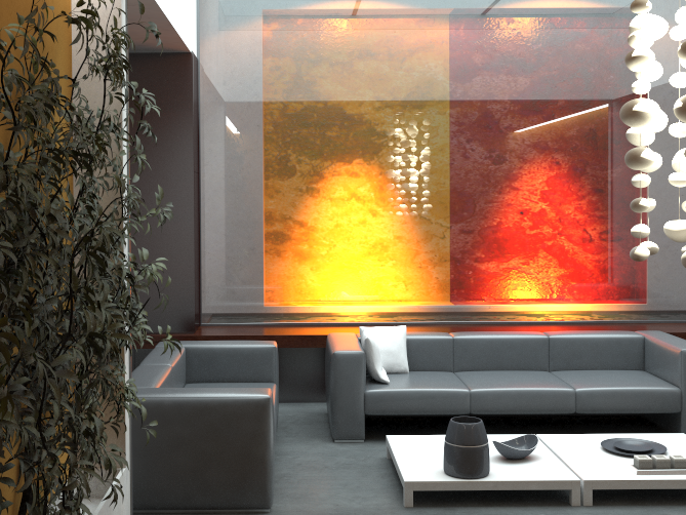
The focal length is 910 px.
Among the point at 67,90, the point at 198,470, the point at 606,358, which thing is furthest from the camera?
the point at 606,358

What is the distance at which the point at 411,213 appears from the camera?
8279mm

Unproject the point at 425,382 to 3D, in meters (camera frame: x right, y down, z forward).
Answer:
(0.60, 0.92, 6.81)

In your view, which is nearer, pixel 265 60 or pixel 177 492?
pixel 177 492

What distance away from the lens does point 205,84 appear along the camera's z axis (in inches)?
319

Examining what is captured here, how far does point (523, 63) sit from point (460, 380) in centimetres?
305

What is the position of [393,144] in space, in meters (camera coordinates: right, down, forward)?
(0.45, -1.03, 8.23)

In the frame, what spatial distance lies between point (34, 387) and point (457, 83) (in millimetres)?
6103

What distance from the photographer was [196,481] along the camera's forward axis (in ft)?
16.6

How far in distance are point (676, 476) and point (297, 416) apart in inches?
119

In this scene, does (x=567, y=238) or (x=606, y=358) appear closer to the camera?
(x=606, y=358)

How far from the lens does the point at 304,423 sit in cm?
716

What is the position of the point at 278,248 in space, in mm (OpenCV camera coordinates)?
(-588, -80, 8237)

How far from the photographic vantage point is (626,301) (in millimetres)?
8446

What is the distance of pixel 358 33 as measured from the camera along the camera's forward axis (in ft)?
26.7

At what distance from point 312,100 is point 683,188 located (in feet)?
11.4

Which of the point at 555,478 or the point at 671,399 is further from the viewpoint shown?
the point at 671,399

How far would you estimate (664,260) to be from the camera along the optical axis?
27.7ft

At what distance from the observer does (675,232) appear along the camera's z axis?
3.73m

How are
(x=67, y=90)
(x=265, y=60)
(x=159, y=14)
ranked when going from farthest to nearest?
(x=265, y=60) → (x=159, y=14) → (x=67, y=90)

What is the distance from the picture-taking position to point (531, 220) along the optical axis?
835 cm

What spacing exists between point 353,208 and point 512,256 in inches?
59.4

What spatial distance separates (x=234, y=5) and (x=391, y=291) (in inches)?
116
